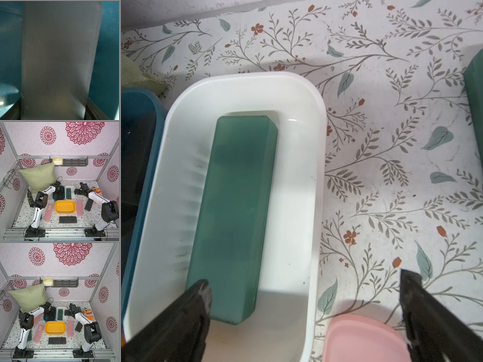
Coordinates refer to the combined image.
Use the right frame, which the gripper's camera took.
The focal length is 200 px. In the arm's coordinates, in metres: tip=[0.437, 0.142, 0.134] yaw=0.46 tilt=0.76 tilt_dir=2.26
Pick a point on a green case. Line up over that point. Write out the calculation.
Green case: pixel (237, 204)
Spot straight below the gripper: (331, 263)
Error right in the image ≈ -0.094 m
Error up in the image ≈ 0.054 m
Image right, in the arm's axes = (cos(yaw), sin(yaw)) = (cos(0.46), sin(0.46)) = (0.896, 0.444)
Image up, in the arm's axes = (-sin(yaw), cos(yaw)) = (-0.444, 0.896)
Move = error right × image right + error up × image up = -0.094 × (0.896, 0.444) + 0.054 × (-0.444, 0.896) = (-0.108, 0.007) m
Target = tip + move = (0.437, 0.142) + (-0.108, 0.007) = (0.329, 0.149) m
Distance to move = √((-0.108)² + 0.007²) = 0.108 m
Lined up before the move (within 0.02 m)? 0.108 ≥ 0.02, so no
